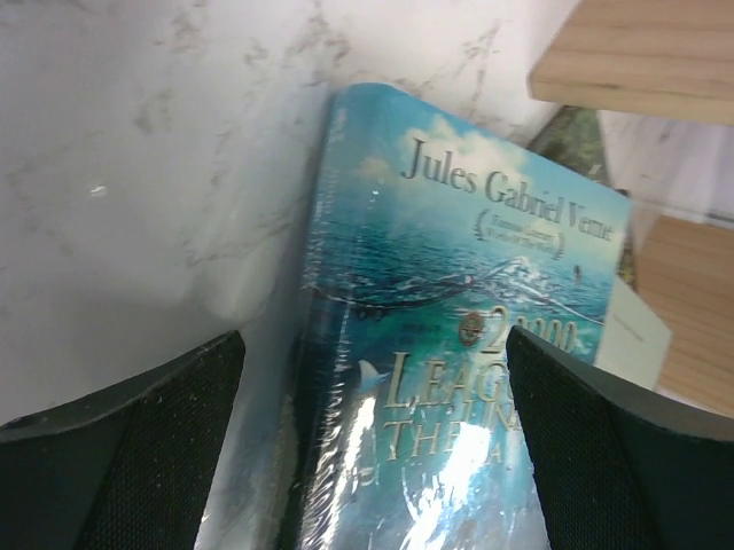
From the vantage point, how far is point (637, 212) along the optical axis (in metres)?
0.469

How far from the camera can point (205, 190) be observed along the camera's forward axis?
0.123 meters

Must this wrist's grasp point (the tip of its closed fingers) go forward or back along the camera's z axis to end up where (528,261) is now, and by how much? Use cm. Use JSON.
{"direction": "forward", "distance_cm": 2.4}

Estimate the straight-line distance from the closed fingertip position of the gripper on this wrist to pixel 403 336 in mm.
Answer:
13

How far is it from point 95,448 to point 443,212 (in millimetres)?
109

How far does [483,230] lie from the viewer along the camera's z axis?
0.510 feet

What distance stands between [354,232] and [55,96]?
75mm

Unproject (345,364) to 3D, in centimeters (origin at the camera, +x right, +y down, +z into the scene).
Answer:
(-0.8, 2.6, 13.2)

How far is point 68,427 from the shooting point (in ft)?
0.226

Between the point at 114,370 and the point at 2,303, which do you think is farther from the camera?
the point at 114,370

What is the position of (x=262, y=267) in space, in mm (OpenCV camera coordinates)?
(-36, -3, 146)

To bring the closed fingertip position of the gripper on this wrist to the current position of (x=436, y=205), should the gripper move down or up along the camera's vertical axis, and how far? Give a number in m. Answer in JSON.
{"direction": "up", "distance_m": 0.041}

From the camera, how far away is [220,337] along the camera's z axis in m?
0.133

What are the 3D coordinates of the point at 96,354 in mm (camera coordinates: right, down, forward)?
(-73, 21, 118)

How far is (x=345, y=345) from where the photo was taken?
131mm

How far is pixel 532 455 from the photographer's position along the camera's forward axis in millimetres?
118

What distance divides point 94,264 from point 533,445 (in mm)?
121

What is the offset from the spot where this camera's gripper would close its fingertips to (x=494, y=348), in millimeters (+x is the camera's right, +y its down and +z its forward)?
(48, 9, 20)

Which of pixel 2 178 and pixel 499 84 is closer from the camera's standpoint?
pixel 2 178

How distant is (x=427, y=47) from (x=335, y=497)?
6.22 inches

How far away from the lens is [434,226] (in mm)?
142

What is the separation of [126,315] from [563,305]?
0.164 m

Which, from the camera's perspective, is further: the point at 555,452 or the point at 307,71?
the point at 307,71

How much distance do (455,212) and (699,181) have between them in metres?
0.725

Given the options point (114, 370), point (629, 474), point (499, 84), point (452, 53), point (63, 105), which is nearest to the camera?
point (629, 474)

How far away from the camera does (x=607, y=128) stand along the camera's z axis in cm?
32.3

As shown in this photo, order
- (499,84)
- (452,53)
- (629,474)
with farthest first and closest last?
(499,84) > (452,53) > (629,474)
